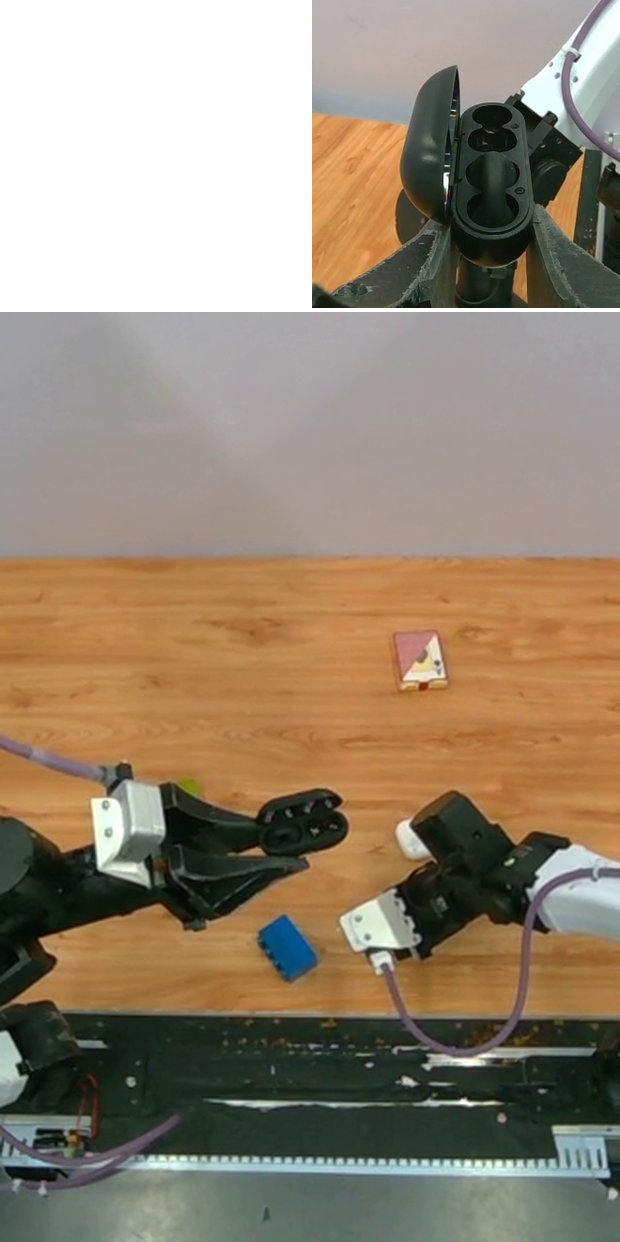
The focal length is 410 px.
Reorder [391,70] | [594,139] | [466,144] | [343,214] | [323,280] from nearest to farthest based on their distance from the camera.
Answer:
1. [466,144]
2. [594,139]
3. [323,280]
4. [343,214]
5. [391,70]

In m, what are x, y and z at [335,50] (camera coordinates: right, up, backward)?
(-0.285, 0.229, -0.925)

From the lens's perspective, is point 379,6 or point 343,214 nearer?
point 343,214

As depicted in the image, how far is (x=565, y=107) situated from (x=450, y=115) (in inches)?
9.42

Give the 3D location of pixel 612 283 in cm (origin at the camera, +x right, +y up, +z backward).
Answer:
(2.9, -2.6, -7.9)

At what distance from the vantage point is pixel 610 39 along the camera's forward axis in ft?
1.090

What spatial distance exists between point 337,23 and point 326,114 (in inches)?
8.08

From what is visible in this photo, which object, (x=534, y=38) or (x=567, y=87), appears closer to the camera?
(x=567, y=87)

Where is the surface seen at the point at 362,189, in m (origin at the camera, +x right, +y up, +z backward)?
(-0.182, -0.063, -0.737)

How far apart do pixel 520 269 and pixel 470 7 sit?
49.3 centimetres

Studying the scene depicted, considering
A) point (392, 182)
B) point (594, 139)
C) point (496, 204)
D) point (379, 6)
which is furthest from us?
point (379, 6)

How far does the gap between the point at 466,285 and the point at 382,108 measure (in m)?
0.672

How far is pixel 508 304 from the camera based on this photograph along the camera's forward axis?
0.385 m

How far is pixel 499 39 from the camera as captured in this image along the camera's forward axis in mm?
794

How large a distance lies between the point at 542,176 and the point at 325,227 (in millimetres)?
447

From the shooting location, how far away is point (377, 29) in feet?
2.837

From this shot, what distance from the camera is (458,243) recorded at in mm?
117

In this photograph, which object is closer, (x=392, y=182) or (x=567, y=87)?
(x=567, y=87)

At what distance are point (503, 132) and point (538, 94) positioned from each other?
0.225 m

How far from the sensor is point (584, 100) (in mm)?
345

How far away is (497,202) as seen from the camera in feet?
0.372

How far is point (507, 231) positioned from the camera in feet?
0.357

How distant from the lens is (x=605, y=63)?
1.104 feet
